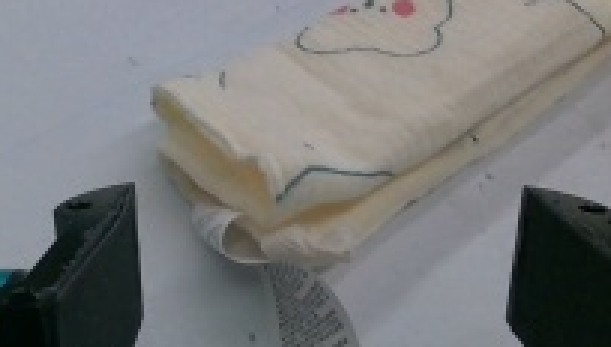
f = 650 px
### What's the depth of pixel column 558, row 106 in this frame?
The distance between the lens and pixel column 558, row 106 is 245mm.

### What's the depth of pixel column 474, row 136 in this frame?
The distance between the lens and pixel column 474, row 136 is 213mm.

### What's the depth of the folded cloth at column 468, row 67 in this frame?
The distance between the lens and the folded cloth at column 468, row 67 is 205mm.

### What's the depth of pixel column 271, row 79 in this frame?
The distance between the lens and pixel column 271, row 79 is 199mm.

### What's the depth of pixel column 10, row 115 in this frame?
The distance between the lens and pixel column 10, row 115 is 211mm.

